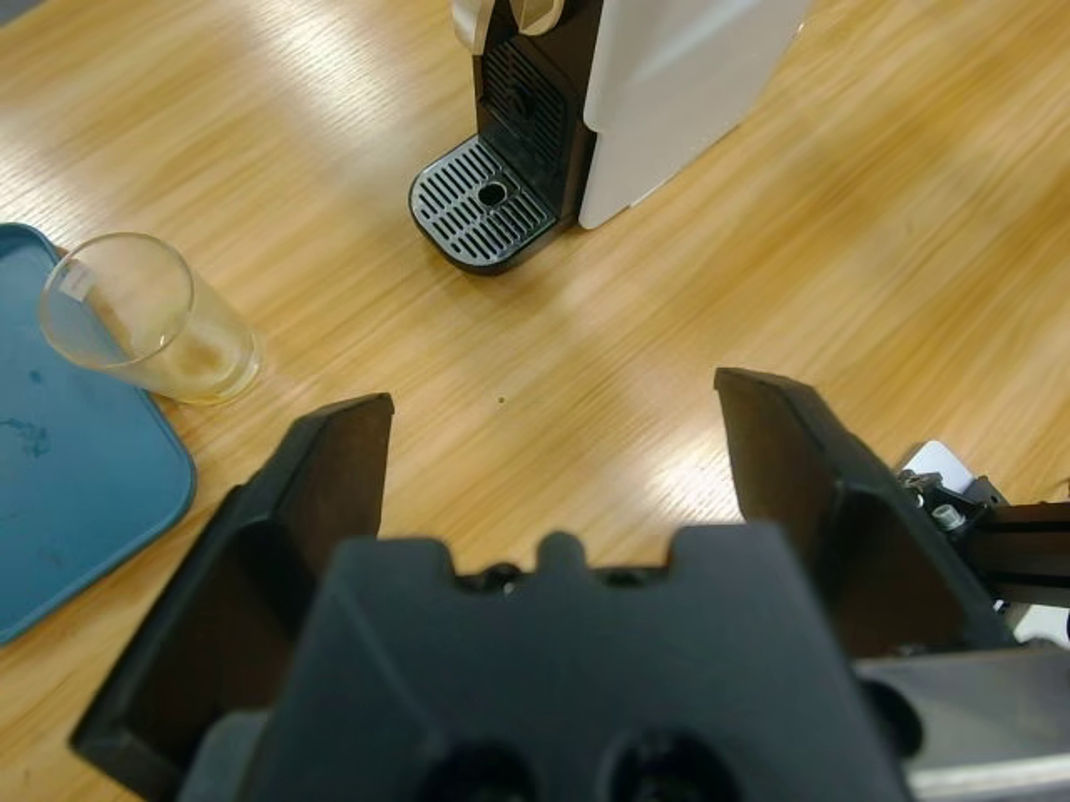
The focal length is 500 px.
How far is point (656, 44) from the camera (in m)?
0.226
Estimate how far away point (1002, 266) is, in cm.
39.2
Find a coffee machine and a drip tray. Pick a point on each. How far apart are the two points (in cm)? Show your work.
Coffee machine: at (599, 92), depth ≈ 23.3 cm
Drip tray: at (470, 201), depth ≈ 33.2 cm
Offset in the image plane ≈ 7.6 cm
Depth offset = 33.2 - 23.3 = 9.9 cm
Distance = √(offset in the image plane² + depth offset²) = √(7.6² + 9.9²) = 12.5 cm
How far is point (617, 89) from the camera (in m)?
0.237
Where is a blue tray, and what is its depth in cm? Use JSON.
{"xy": [94, 466], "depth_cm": 29.8}
